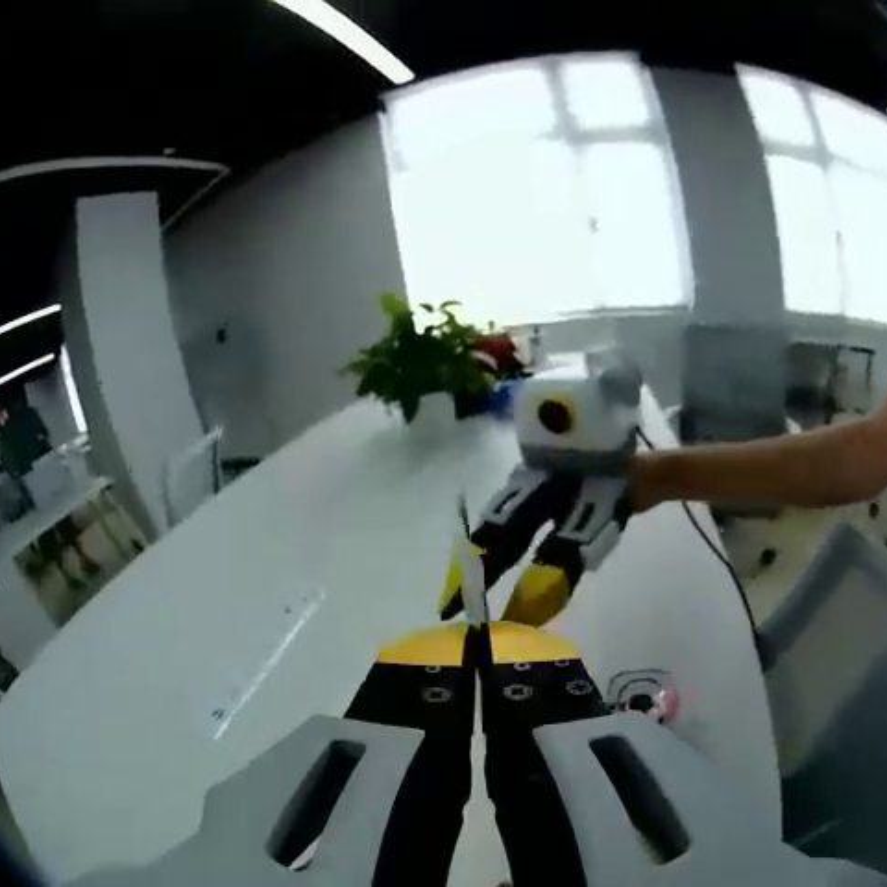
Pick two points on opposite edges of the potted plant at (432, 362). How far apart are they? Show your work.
Physical size ~ 31.2 cm
Edge pixels: (383, 337), (488, 391)
Apparent size = sqrt((488 - 383)**2 + (391 - 337)**2) = 118 px
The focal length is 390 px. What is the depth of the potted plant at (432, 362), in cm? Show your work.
Depth = focal length * physical size / apparent size = 390 * 31.2 / 118 = 103.1 cm
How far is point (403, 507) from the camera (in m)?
0.73
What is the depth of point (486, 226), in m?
2.02
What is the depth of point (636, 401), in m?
0.24
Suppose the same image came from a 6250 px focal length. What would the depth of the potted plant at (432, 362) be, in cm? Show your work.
Depth = focal length * physical size / apparent size = 6250 * 31.2 / 118 = 1652.5 cm
